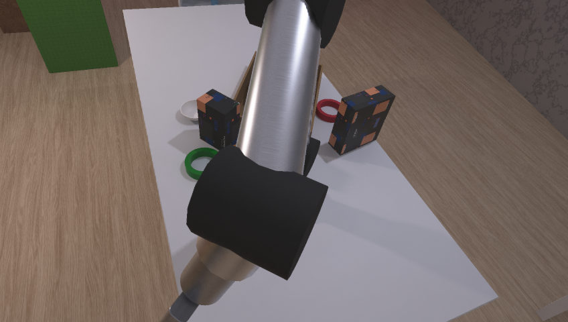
depth to the box @ (218,119): 0.91m
nearer item, the spot at pixel (242,249) vs the spot at pixel (262,274): The spot at pixel (242,249)
the spot at pixel (234,130) vs the spot at pixel (200,216) depth delta: 0.68m
closest to lens, the spot at pixel (199,238) or the spot at pixel (381,117): The spot at pixel (199,238)
the spot at pixel (20,304) camera depth: 1.33m
the box @ (218,119) → the spot at pixel (242,249) length: 0.66m
